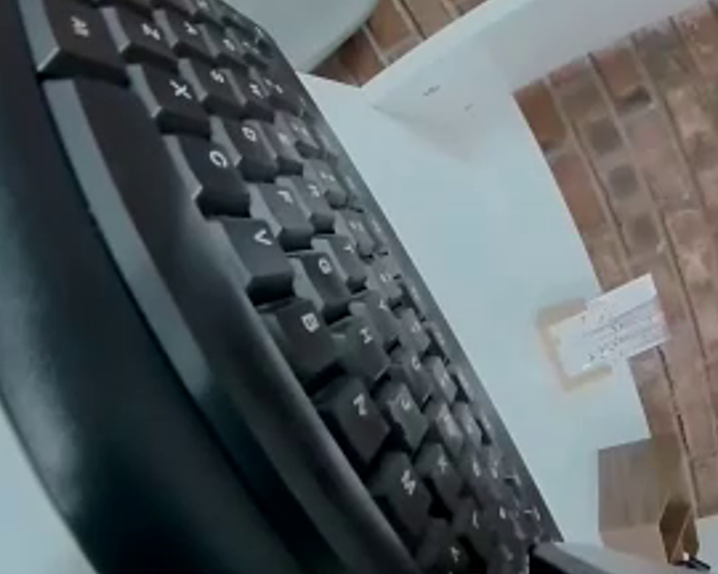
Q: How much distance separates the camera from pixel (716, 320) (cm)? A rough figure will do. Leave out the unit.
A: 44
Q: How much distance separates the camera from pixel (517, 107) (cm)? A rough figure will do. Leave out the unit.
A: 45
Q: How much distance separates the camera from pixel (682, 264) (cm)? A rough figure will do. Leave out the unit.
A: 45
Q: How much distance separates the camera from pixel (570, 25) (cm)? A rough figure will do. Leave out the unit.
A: 28
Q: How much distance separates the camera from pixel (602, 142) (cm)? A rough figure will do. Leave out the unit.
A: 47
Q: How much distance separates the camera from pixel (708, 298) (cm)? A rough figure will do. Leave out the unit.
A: 44
